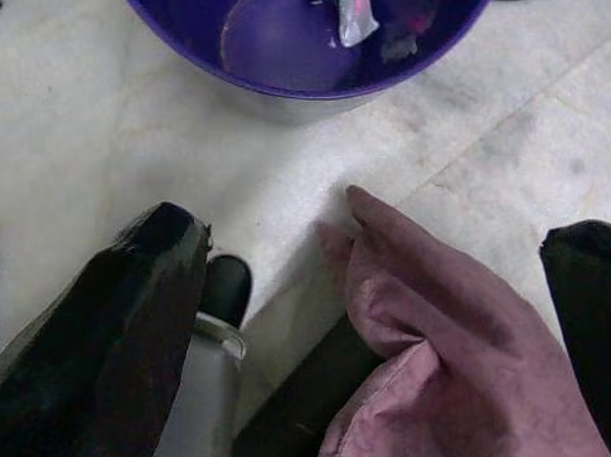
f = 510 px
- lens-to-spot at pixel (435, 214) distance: 62.8 cm
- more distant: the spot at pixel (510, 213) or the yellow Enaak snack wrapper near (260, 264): yellow Enaak snack wrapper not visible
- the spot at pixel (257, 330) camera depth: 61.3 cm
